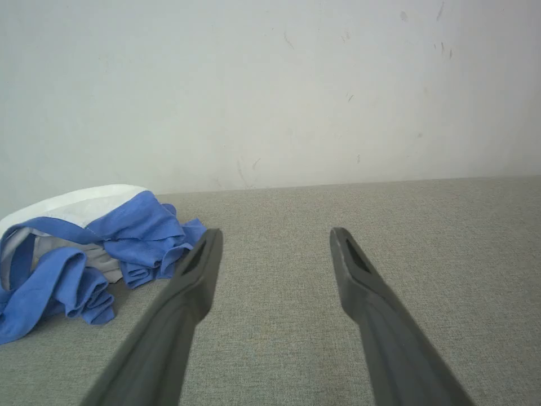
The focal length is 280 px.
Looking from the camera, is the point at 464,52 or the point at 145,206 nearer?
the point at 145,206

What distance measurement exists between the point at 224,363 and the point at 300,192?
0.961 ft

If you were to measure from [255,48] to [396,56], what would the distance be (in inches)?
10.17

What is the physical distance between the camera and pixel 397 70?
50.4 centimetres

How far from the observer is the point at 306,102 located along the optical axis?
54.6 cm

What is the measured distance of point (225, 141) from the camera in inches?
23.50

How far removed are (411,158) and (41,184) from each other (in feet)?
2.78

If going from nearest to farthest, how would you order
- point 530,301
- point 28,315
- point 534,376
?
point 534,376 → point 530,301 → point 28,315

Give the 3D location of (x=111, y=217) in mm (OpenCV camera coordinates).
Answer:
(-168, 16, 305)

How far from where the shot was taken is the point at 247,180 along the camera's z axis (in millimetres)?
645

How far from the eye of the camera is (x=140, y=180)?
653 mm

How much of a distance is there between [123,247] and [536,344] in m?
0.39

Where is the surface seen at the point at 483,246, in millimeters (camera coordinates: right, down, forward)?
(245, 50, 306)

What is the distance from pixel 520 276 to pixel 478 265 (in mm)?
39

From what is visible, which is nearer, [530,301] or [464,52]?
[530,301]

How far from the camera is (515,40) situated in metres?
0.46

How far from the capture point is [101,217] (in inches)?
11.96

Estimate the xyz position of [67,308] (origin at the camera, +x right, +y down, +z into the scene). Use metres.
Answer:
(-0.181, 0.094, 0.257)

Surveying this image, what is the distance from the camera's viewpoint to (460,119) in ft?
1.78

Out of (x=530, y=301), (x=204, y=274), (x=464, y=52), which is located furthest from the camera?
(x=464, y=52)

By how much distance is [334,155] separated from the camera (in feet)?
1.98

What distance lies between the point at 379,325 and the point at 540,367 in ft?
0.83

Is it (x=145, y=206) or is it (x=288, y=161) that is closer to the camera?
(x=145, y=206)
